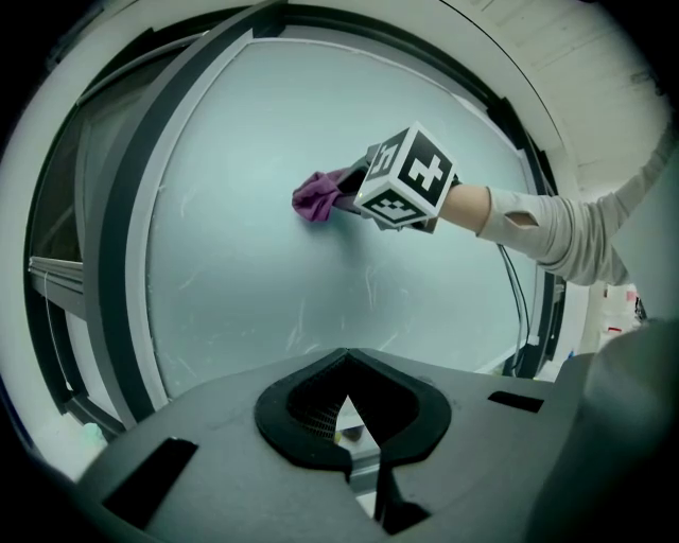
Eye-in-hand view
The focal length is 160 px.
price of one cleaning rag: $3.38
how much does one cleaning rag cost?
one cleaning rag costs $3.38.
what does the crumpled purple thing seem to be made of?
some kind of fabric
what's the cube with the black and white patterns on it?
it's a block covered in square fiducial-style markers.
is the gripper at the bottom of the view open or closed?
i can't tell for sure, since its jaws aren't clearly visible from this angle.
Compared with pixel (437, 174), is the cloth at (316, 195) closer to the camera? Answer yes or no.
no
